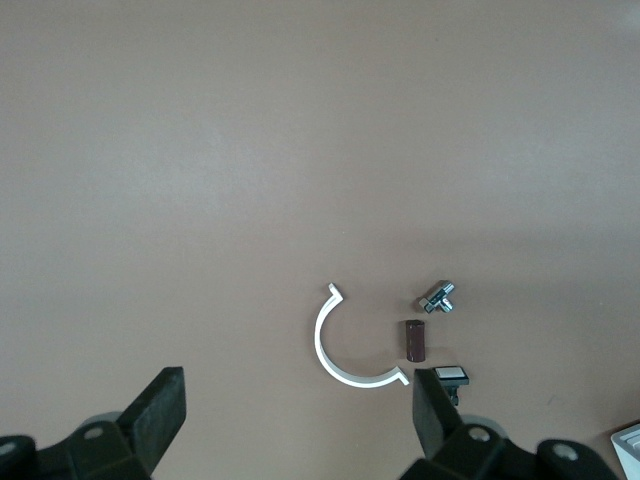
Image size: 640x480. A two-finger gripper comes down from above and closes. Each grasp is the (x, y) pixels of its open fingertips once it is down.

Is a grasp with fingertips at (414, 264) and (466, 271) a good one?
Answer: No

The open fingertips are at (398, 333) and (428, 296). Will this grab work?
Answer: No

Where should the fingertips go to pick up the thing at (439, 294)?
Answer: [[428, 286], [452, 312]]

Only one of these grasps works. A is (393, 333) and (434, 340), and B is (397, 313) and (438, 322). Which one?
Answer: A

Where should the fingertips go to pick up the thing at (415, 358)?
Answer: [[399, 339], [428, 339]]

